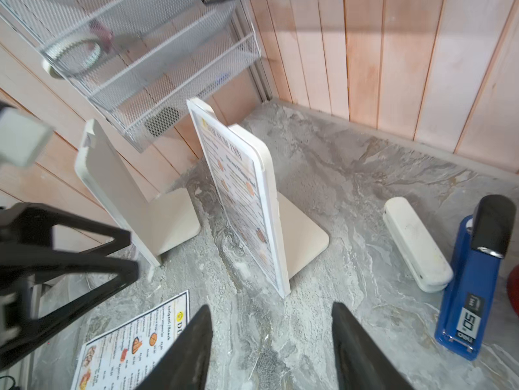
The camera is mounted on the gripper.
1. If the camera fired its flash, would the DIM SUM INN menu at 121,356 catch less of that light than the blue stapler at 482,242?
yes
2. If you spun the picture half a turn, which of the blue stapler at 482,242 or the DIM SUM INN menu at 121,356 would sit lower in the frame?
the blue stapler
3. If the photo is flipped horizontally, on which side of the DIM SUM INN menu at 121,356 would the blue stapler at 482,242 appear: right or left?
left
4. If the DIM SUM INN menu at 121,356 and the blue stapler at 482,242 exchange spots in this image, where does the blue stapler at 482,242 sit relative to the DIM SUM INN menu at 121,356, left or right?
left
